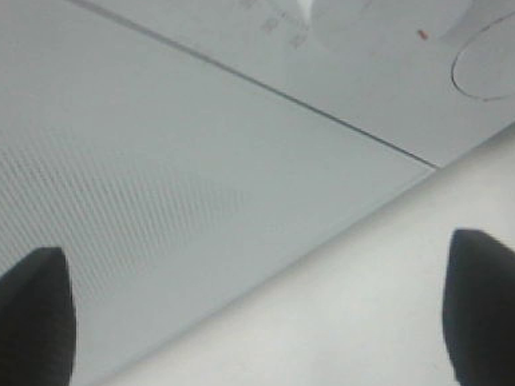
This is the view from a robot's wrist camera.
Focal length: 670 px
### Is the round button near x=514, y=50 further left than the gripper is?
No.

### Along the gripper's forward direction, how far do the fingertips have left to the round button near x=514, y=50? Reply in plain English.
The approach-axis offset between the TCP and the round button near x=514, y=50 is 7 cm.

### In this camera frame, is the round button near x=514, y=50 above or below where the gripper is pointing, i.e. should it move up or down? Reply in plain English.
Going by the hand-eye camera, the hand must shift toward the round button near x=514, y=50 up.

